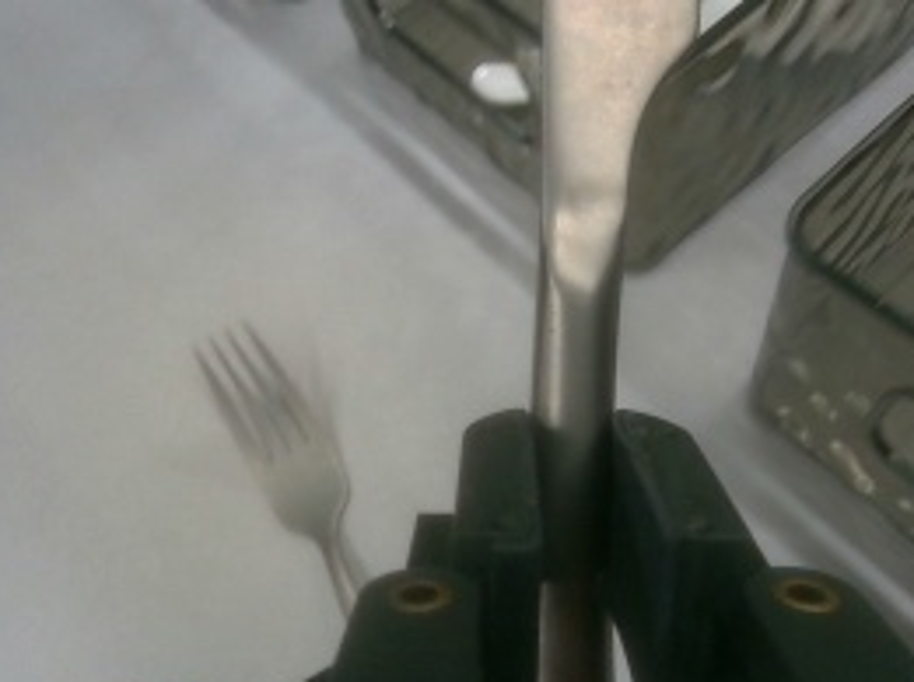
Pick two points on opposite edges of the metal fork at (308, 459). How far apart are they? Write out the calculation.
Actual span ~ 2.5 cm
Edge pixels: (262, 484), (337, 445)
Span in pixels = sqrt((337 - 262)**2 + (484 - 445)**2) = 85 px
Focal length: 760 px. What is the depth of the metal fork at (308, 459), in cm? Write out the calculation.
Depth = focal length * actual span / span in pixels = 760 * 2.5 / 85 = 22.4 cm
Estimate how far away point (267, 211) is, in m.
0.262
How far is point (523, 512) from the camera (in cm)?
7.3
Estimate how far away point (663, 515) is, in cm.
7.3
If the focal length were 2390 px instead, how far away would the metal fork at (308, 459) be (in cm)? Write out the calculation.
Depth = focal length * actual span / span in pixels = 2390 * 2.5 / 85 = 70.3 cm
